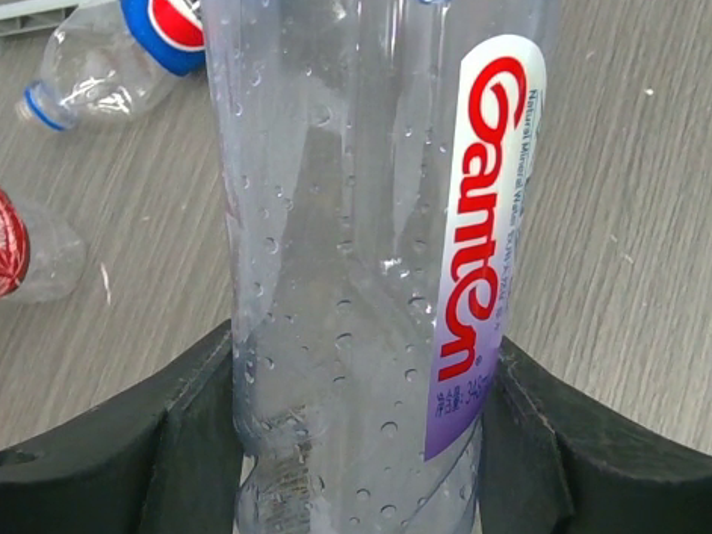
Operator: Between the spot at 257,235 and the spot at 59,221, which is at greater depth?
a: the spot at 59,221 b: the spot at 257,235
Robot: a
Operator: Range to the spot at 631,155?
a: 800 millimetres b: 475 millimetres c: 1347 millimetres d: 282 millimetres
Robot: d
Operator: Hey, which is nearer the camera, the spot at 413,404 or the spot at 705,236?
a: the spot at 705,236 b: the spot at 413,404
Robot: b
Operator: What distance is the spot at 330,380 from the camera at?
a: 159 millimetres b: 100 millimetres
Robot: b
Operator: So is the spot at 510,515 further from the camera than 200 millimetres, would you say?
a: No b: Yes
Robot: a
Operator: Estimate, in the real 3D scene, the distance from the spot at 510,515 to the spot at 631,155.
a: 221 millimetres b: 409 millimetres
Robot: a
